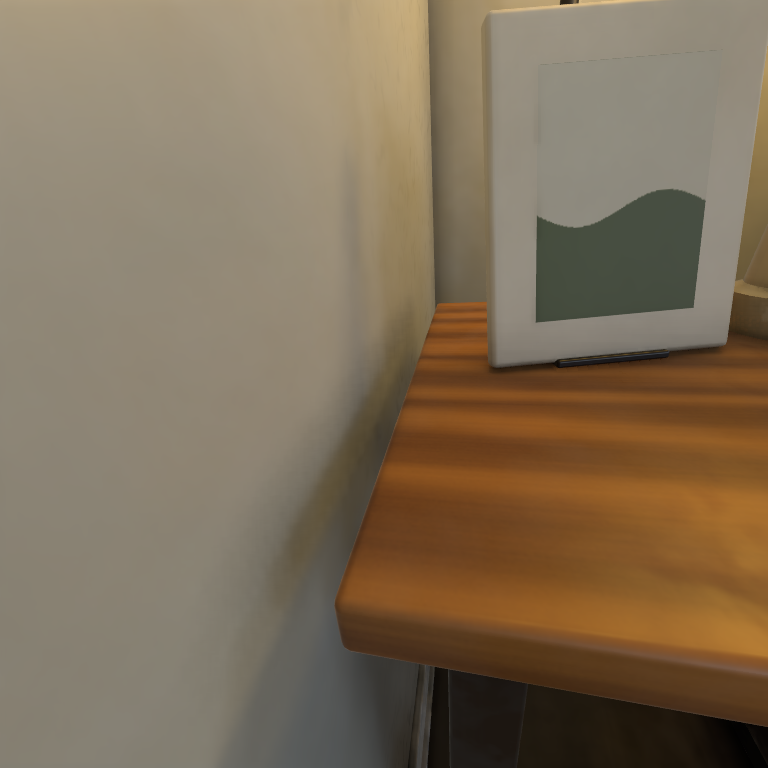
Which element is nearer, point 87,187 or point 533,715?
point 87,187

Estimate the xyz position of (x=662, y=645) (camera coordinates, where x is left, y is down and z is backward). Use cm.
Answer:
(-7.2, 6.7, -9.5)

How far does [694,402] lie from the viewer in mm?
202

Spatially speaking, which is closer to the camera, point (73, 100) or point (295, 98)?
point (73, 100)

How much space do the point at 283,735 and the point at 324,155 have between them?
26.5cm

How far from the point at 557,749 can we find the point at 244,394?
0.781 metres

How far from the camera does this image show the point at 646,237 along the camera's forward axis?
24.1 cm

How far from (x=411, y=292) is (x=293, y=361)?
1.143ft

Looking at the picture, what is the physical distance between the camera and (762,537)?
12.1 centimetres

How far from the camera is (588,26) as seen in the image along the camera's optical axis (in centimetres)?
21.2

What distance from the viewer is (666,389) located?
218 millimetres

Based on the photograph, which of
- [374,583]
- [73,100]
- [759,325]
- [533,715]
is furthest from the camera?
[533,715]

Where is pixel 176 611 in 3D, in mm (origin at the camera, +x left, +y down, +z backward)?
(54, 59, -95)

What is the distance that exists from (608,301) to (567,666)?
0.224 m

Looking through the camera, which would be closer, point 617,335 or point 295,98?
point 295,98

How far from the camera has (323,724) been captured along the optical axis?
7.70 inches

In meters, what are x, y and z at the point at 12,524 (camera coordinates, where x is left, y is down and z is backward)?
(0.061, 0.023, -0.060)

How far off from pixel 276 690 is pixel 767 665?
0.157 m

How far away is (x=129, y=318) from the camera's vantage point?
8.1 cm

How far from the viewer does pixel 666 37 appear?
21.5 centimetres

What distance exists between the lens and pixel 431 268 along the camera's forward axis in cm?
73.2

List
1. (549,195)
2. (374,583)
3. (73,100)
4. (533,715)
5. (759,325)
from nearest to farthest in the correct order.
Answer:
(73,100) → (374,583) → (549,195) → (759,325) → (533,715)

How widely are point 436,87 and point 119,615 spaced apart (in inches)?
33.03
